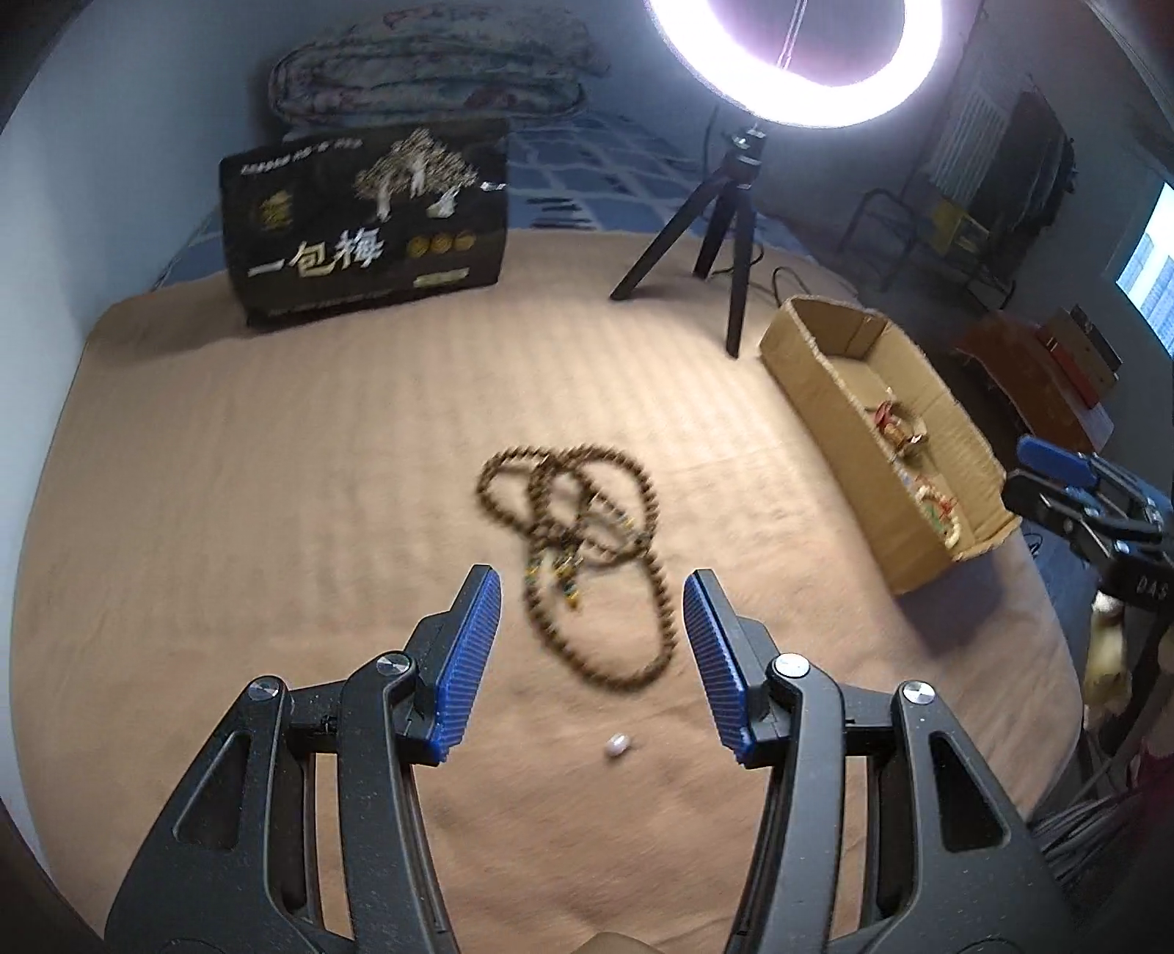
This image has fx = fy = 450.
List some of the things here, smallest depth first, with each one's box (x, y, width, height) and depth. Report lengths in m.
- brown bead necklace: [476, 445, 201, 246]; 0.253 m
- black package: [220, 120, 288, 208]; 0.263 m
- cardboard box: [761, 297, 259, 297]; 0.406 m

